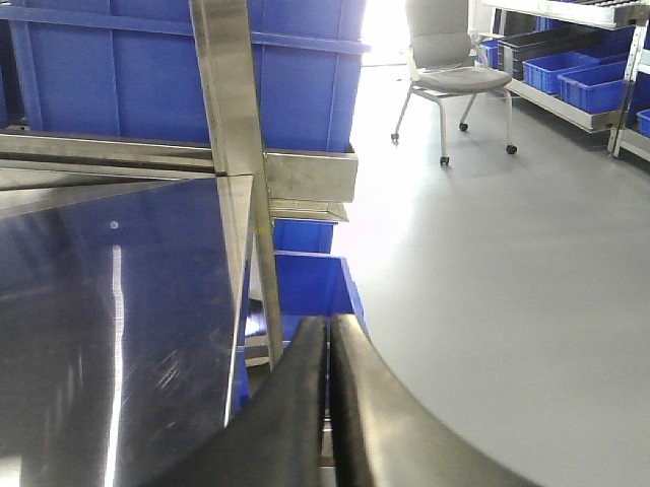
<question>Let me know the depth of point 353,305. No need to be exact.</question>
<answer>1.08 meters</answer>
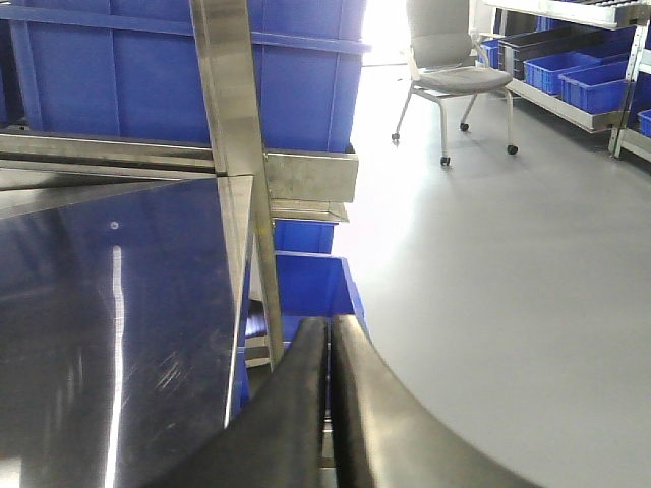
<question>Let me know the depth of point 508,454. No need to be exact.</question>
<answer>1.16 meters</answer>
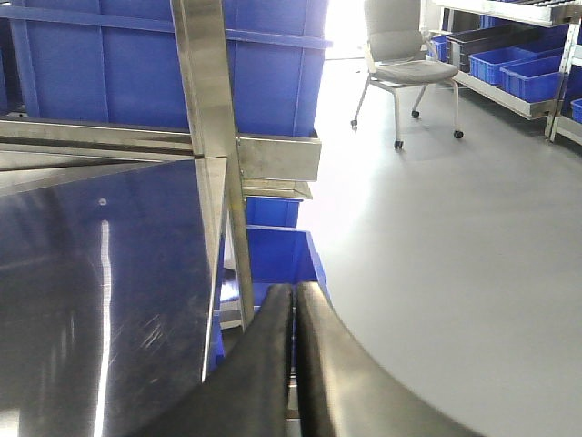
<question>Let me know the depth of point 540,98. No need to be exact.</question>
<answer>2.82 meters</answer>
